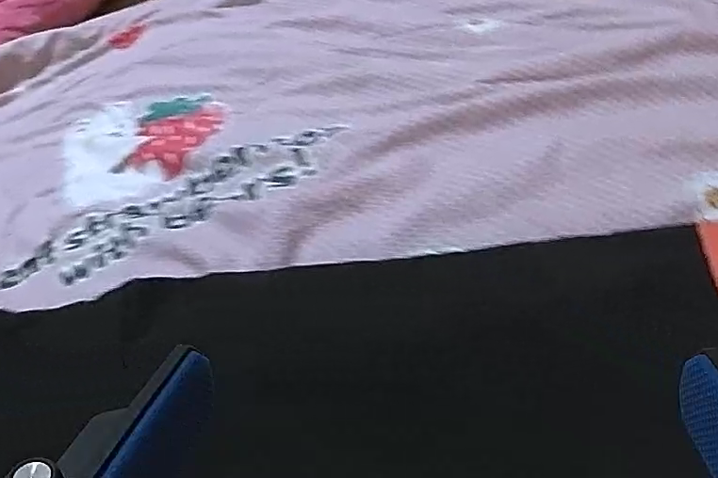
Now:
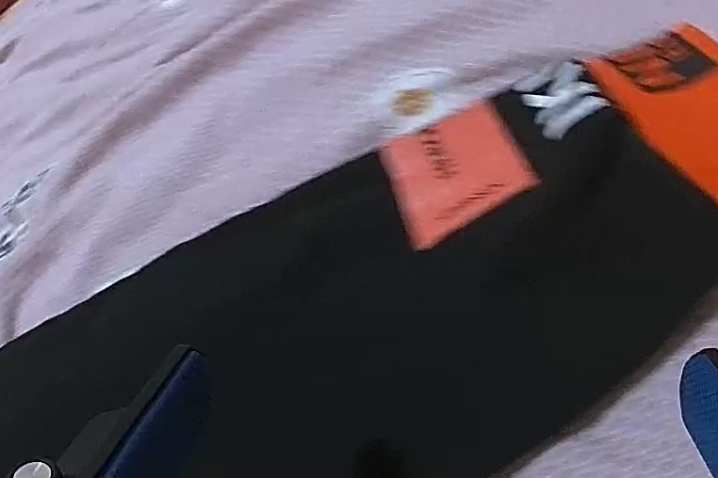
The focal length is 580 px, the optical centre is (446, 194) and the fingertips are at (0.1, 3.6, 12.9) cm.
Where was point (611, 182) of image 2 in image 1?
out of view
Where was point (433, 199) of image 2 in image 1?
out of view
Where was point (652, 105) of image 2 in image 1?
out of view
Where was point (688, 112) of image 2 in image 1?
out of view
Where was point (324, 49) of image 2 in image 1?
[650, 131]
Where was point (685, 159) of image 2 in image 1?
out of view
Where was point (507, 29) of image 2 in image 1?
out of view
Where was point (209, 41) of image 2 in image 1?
[544, 85]
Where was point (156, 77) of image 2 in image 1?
[488, 94]
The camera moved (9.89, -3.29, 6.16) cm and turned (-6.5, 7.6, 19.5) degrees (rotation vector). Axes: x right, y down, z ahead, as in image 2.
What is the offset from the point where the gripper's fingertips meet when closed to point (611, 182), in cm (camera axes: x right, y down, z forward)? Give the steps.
Same point in image 1: out of view, so can't triangulate
Depth ≈ 16.0 cm
Right of the camera ≈ 4.7 cm
Down from the camera ≈ -0.4 cm
From the fingertips = (right, down, depth) - fingertips = (4.7, -0.4, 16.0) - (0.1, 3.6, 12.9) = (4.6, -4.0, 3.1) cm
Between the fingers? no
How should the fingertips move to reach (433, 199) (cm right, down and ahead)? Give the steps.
Same point in image 1: out of view, so can't triangulate
Depth ≈ 18.4 cm
Right of the camera = (x - centre x) × depth / focal length = (433 - 446) × 18.4 / 580 = -0.4 cm
Down from the camera = (y - centre y) × depth / focal length = (199 - 194) × 18.4 / 580 = 0.2 cm
From the fingertips = (right, down, depth) - fingertips = (-0.4, 0.2, 18.4) - (0.1, 3.6, 12.9) = (-0.5, -3.4, 5.5) cm
Between the fingers? no
